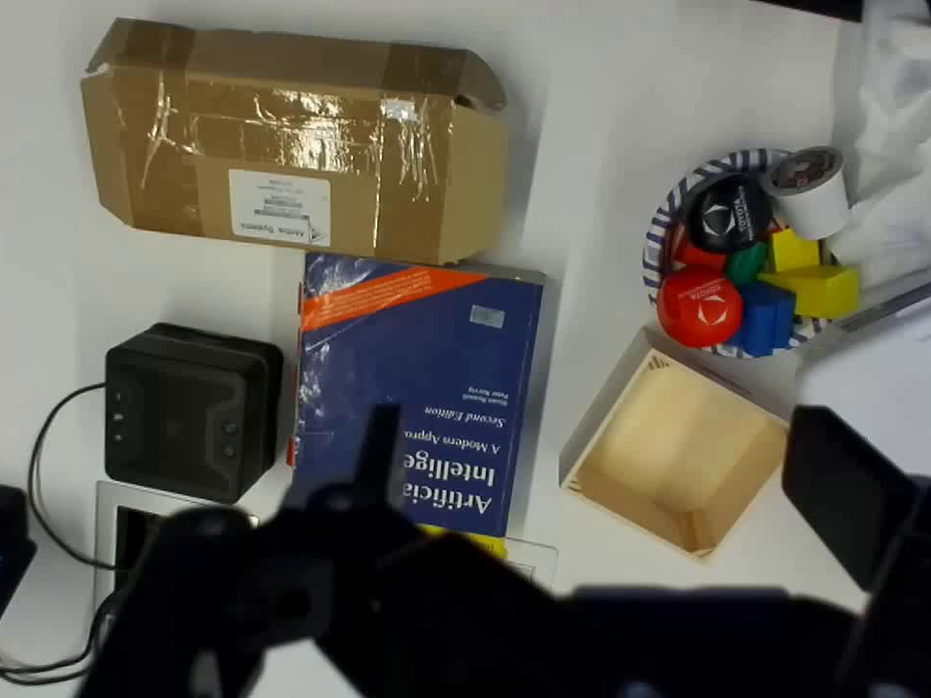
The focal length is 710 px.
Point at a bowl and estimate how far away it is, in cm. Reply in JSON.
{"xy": [658, 237], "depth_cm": 50.6}
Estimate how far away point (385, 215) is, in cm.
49.4
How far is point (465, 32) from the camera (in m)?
0.517
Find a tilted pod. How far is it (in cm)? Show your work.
Position in the image: (813, 198)
Edge pixels: (794, 153), (829, 237)
Apparent size = √((829 − 794)² + (237 − 153)²) = 91 px
Physical size ≈ 6.1 cm
Distance from the camera = focal length × physical size / apparent size = 710 × 6.1 / 91 = 47.6 cm
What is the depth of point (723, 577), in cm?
62.0
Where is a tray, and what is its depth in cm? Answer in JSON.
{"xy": [666, 440], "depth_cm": 59.3}
